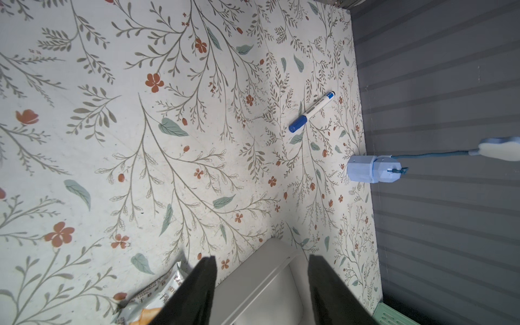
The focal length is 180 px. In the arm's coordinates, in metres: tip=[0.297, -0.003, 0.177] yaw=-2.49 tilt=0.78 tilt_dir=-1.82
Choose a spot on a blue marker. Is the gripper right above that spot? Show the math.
Blue marker: pixel (324, 100)
Spot straight below the gripper: (178, 205)
Offset right in the image ≈ 0.265 m
Offset up in the image ≈ 0.160 m
Image right, in the arm's axes = (cos(yaw), sin(yaw)) = (cos(-2.49), sin(-2.49)) = (-0.795, -0.606)
Image up, in the arm's axes = (-sin(yaw), cos(yaw)) = (0.606, -0.795)
Move = offset right × image right + offset up × image up = 0.265 × (-0.795, -0.606) + 0.160 × (0.606, -0.795) = (-0.114, -0.288) m
Target = tip + move = (0.297, -0.003) + (-0.114, -0.288) = (0.183, -0.291) m
Length of the move = √((-0.114)² + (-0.288)²) = 0.310 m
Lined up (within 0.02 m)? 0.310 ≥ 0.02, so no
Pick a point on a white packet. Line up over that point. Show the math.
White packet: pixel (143, 307)
Spot straight below the gripper: (178, 205)
Offset right in the image ≈ -0.038 m
Offset up in the image ≈ -0.093 m
Image right, in the arm's axes = (cos(yaw), sin(yaw)) = (cos(-2.49), sin(-2.49)) = (-0.795, -0.606)
Image up, in the arm's axes = (-sin(yaw), cos(yaw)) = (0.606, -0.795)
Move = offset right × image right + offset up × image up = -0.038 × (-0.795, -0.606) + (-0.093) × (0.606, -0.795) = (-0.026, 0.097) m
Target = tip + move = (0.297, -0.003) + (-0.026, 0.097) = (0.271, 0.094) m
Length of the move = √((-0.026)² + 0.097²) = 0.100 m
Lined up before the move (within 0.02 m)? 0.100 ≥ 0.02, so no
